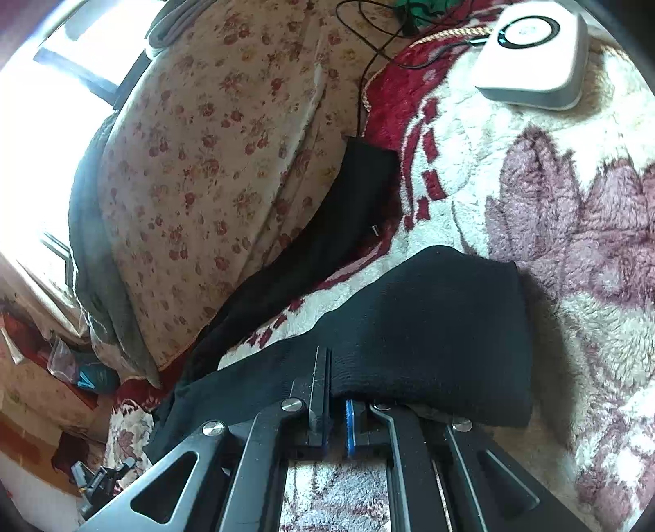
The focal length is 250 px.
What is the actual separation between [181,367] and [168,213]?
1.246ft

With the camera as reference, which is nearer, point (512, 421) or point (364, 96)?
point (512, 421)

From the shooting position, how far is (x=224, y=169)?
14.54 inches

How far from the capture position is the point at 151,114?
0.31 meters

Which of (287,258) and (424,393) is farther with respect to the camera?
(287,258)

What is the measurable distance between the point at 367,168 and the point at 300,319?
7.11 inches

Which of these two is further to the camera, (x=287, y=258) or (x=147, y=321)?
(x=147, y=321)

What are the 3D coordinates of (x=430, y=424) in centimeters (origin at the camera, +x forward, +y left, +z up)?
(7.1, -3.4, -4.5)

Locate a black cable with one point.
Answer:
(372, 61)

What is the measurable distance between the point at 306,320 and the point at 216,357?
0.622 ft

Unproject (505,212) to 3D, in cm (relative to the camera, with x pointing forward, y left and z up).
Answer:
(10.7, -9.5, 4.1)

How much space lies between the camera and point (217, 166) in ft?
1.22

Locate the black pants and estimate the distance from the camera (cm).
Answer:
(430, 336), 9.9 cm

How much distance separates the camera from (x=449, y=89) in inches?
4.72

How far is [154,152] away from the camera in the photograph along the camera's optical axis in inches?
13.93

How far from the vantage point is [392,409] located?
0.255 ft

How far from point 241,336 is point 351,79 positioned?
401mm

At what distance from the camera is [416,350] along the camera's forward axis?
97mm

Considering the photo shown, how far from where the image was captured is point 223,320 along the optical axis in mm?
364
